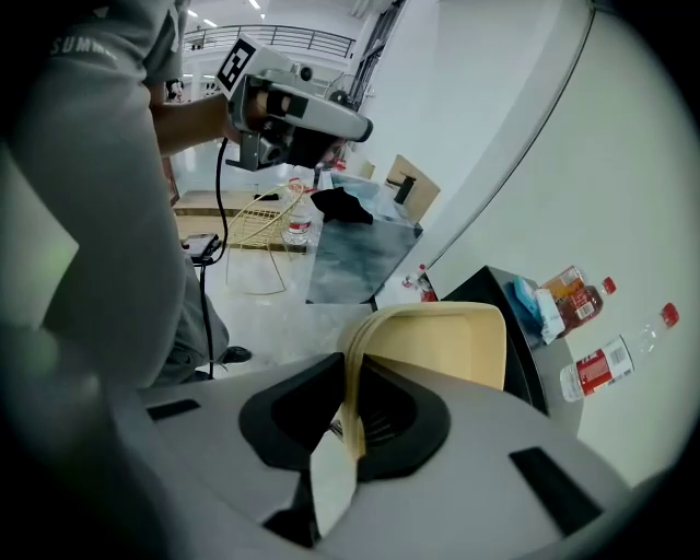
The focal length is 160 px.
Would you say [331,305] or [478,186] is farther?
[331,305]

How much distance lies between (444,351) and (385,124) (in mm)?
1916

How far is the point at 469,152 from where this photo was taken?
1.793ft

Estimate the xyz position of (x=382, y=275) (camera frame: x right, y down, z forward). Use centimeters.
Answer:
(20.9, -1.1, 110.1)

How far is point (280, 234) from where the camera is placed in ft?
4.586

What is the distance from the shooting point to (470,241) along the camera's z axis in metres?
0.779

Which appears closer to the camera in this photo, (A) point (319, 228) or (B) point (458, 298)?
(B) point (458, 298)

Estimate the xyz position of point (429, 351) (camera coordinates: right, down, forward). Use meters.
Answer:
(0.075, 0.072, 0.143)

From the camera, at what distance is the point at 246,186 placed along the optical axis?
1.518 metres

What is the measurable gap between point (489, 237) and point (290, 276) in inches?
54.99

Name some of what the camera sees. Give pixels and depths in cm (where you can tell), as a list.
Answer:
- container (442,346): 14.6 cm
- fridge (515,327)

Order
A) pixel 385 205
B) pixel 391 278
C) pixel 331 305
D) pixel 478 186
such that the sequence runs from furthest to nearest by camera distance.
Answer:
1. pixel 331 305
2. pixel 391 278
3. pixel 385 205
4. pixel 478 186

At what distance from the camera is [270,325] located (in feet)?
3.525

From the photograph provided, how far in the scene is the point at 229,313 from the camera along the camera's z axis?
101.3 centimetres

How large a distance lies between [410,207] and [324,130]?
2.984 ft

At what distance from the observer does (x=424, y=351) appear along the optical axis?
0.142 metres

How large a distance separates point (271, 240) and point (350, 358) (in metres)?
1.549

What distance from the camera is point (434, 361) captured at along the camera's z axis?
0.471ft
